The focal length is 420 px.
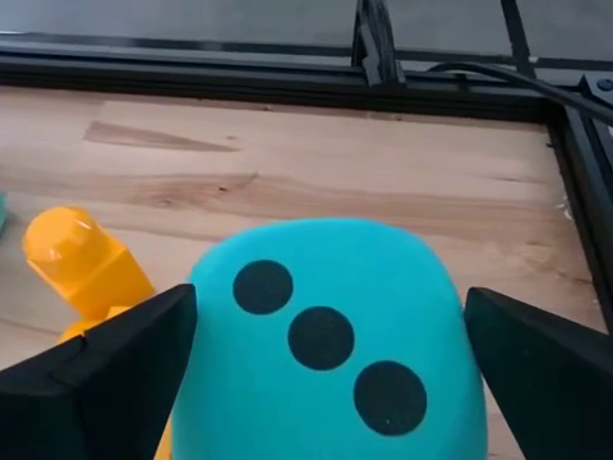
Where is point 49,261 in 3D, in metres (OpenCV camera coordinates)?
(-0.099, 0.012, 0.155)

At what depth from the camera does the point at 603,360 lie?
0.068 m

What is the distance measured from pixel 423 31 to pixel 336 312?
2.124 m

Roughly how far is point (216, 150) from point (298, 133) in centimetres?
5.3

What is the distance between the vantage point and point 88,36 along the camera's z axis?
1.979 metres

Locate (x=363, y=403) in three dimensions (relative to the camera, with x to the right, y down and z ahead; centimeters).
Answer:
(1.3, 4.0, 9.7)

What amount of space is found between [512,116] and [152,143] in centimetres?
23.3

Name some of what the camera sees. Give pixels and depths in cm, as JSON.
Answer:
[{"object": "cyan die", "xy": [325, 345], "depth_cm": 10.4}]

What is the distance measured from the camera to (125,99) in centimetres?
28.9

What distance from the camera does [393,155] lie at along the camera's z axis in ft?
0.843

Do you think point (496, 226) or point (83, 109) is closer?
point (496, 226)

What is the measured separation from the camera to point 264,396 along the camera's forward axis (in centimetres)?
9.8

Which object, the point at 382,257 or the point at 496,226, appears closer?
the point at 382,257

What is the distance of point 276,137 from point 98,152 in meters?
0.114

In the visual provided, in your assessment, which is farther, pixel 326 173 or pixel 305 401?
pixel 326 173

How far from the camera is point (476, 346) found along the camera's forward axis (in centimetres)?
10.2

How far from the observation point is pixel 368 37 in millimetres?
280

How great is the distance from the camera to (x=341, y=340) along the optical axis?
10.5cm
